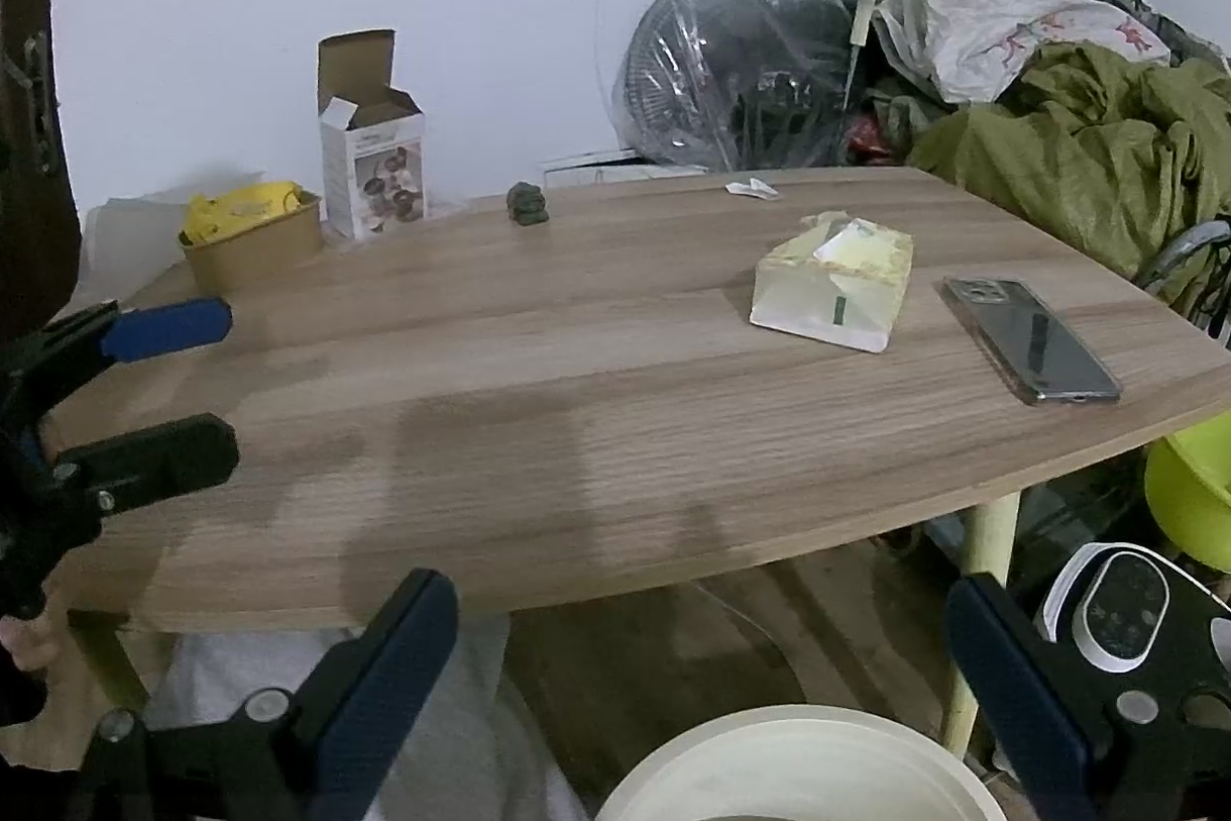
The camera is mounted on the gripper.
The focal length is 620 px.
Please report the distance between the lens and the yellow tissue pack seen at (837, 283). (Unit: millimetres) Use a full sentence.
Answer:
From the lens, the yellow tissue pack seen at (837, 283) is about 364 millimetres away.
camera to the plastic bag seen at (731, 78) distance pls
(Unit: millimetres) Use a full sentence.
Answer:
By my estimate, the plastic bag seen at (731, 78) is 836 millimetres from the camera.
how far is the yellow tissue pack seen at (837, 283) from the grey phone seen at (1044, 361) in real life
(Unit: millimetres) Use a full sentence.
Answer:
A string stretched from the grey phone seen at (1044, 361) to the yellow tissue pack seen at (837, 283) would measure 146 millimetres.
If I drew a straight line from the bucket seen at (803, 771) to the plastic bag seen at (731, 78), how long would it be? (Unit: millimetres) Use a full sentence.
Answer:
The direct distance between the bucket seen at (803, 771) and the plastic bag seen at (731, 78) works out to 868 millimetres.
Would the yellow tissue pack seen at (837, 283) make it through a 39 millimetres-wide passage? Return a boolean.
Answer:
false
